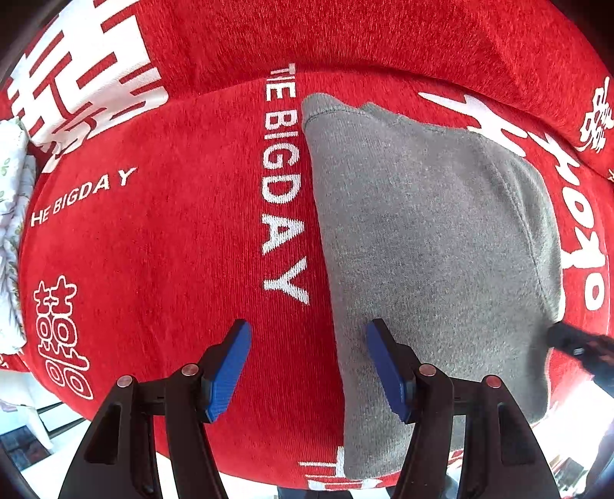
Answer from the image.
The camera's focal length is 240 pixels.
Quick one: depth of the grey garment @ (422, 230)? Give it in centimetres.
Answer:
The grey garment @ (422, 230) sits about 12.6 centimetres away.
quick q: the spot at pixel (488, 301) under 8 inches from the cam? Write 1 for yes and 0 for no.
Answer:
1
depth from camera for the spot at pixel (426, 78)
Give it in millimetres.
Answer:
209 millimetres, roughly.
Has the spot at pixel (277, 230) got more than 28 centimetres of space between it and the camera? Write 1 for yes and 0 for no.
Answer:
0
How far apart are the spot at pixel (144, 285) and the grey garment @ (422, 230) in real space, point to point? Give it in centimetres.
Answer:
My estimate is 25.1 centimetres.
